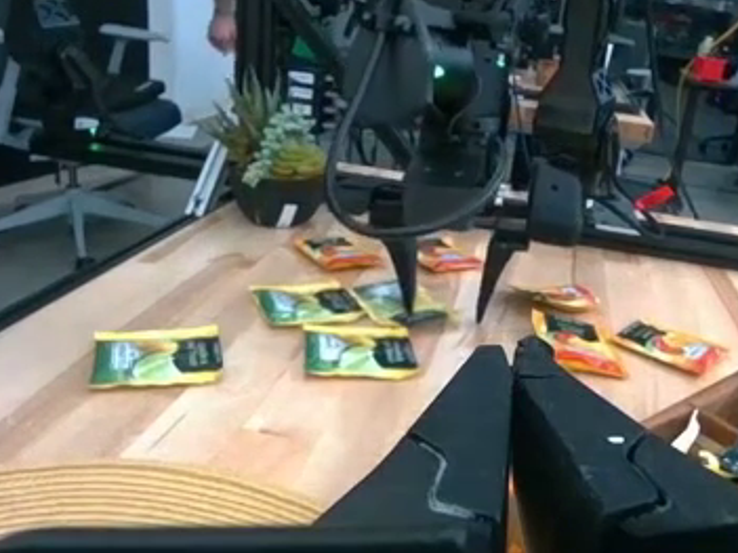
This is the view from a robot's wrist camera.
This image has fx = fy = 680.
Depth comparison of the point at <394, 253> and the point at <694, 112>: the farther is the point at <694, 112>.
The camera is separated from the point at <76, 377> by forty-three centimetres.
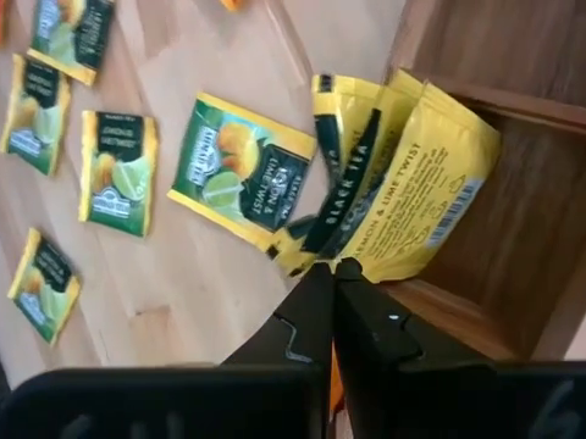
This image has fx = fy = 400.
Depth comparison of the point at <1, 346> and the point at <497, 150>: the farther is the point at <1, 346>.
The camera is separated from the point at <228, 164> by twenty-one centimetres.
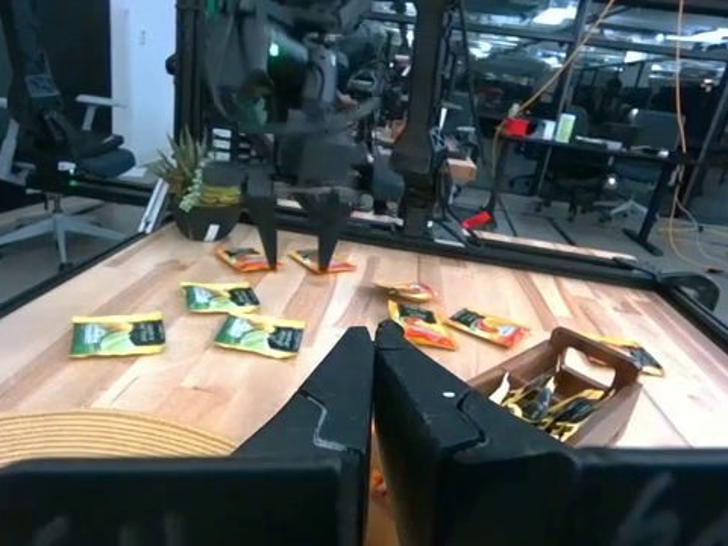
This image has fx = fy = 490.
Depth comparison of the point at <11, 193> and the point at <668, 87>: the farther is the point at <668, 87>.
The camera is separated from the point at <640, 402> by forty-six centimetres.
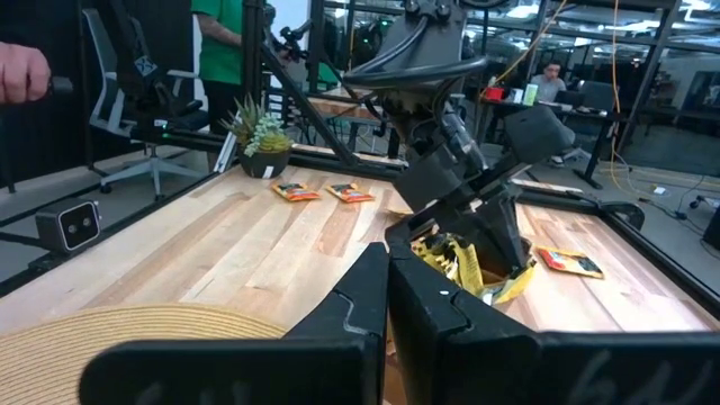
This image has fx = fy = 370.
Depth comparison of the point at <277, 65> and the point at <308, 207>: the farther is the point at <277, 65>.
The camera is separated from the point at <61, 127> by two hundred forty-eight centimetres.
